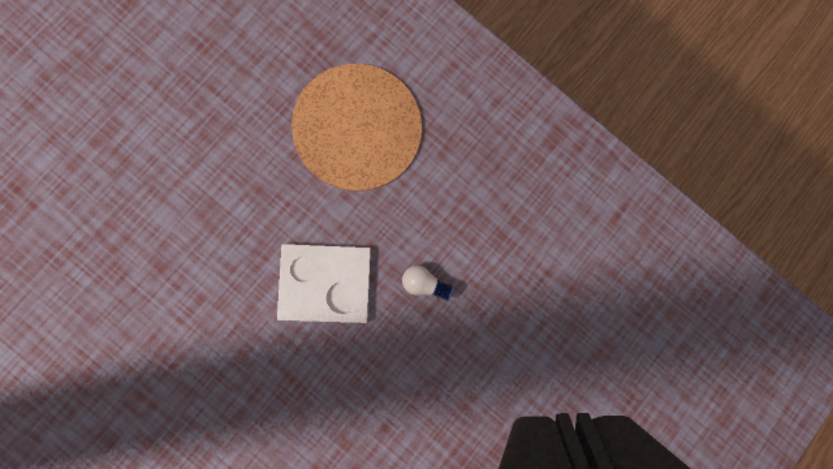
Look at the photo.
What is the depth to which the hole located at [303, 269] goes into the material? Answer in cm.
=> 0.3
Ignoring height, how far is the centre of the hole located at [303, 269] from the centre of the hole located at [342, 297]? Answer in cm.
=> 3.3
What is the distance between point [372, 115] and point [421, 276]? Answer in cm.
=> 12.2
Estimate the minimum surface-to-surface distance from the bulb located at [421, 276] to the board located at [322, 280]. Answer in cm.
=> 2.3
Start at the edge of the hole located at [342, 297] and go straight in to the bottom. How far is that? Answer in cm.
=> 0.5
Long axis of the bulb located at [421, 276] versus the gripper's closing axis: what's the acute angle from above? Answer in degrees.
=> 22
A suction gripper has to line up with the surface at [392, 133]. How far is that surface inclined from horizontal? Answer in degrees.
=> 0
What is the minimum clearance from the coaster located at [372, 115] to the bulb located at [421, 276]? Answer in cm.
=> 6.2
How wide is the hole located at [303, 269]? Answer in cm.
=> 1.8
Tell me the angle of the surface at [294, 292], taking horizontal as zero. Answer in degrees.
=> 0
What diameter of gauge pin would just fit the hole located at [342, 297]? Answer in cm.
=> 2.2
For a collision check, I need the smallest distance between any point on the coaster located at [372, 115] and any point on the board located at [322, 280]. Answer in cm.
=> 4.1
